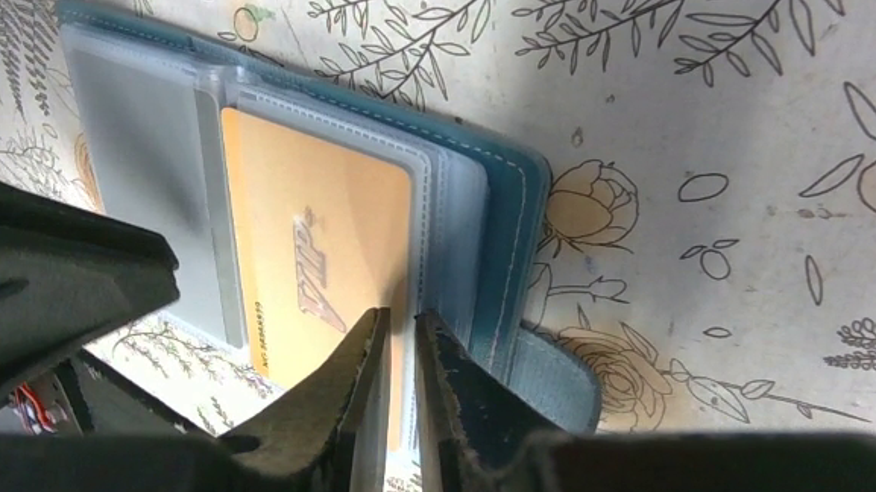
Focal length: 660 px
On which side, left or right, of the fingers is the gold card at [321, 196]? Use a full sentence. To bring the tool in line with the gold card at [321, 196], nudge it left.
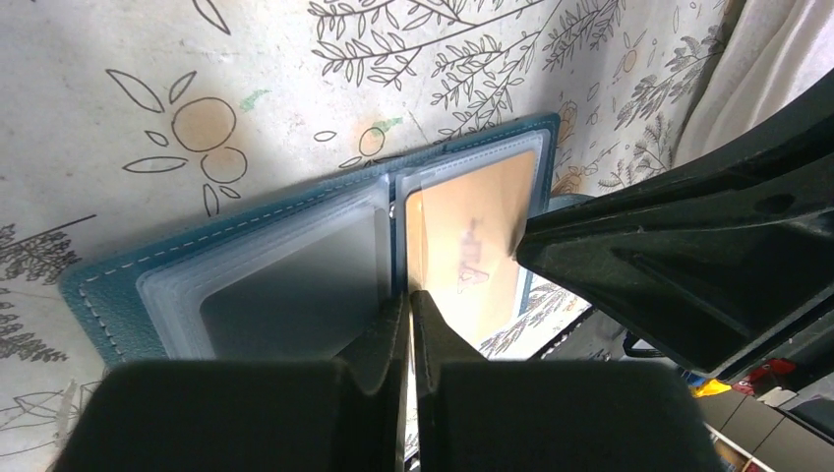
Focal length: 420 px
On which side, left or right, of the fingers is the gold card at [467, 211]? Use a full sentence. To bring the tool in line with the gold card at [467, 211], nudge it right.
